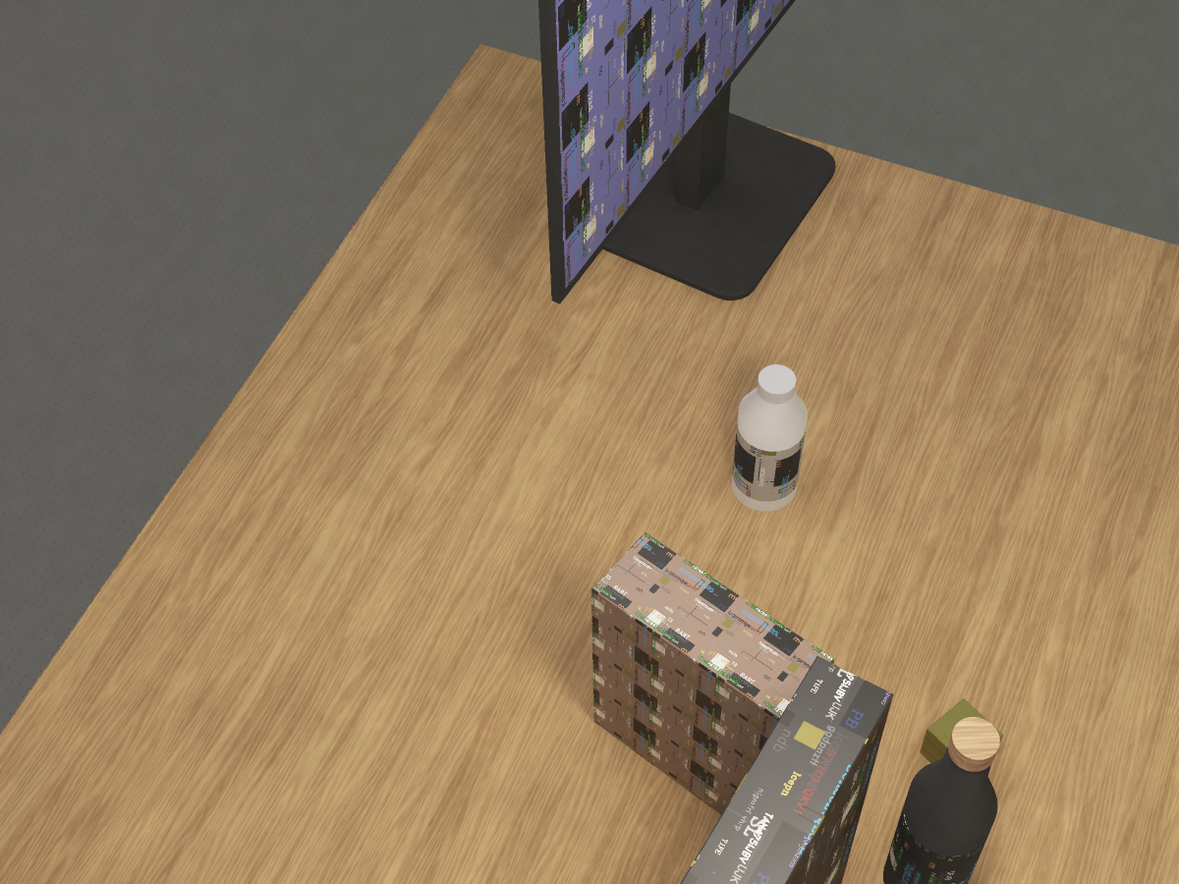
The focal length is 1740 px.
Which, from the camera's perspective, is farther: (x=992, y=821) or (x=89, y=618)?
(x=89, y=618)

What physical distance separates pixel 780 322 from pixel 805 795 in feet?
2.237

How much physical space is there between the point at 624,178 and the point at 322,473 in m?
0.366

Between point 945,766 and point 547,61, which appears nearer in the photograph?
point 945,766

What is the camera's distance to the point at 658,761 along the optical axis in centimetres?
133.6

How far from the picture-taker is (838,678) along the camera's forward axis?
3.448 feet

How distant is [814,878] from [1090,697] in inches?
15.10

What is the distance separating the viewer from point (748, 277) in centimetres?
162.9

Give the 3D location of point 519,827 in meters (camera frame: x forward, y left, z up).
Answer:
(1.320, 0.053, -0.292)

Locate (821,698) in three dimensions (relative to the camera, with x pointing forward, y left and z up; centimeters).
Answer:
(104.3, -13.9, -15.4)

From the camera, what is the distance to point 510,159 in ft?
5.703

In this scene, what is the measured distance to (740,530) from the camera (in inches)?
58.07

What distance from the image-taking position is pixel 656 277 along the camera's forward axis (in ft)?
5.394

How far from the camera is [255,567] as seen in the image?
4.787 feet

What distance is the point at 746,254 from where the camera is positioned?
1646 millimetres

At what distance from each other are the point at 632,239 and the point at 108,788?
2.274ft

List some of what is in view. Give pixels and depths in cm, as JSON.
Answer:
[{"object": "monitor", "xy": [637, 123], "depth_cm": 141.4}, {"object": "box", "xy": [690, 669], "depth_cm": 118.8}]

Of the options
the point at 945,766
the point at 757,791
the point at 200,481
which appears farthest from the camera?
the point at 200,481
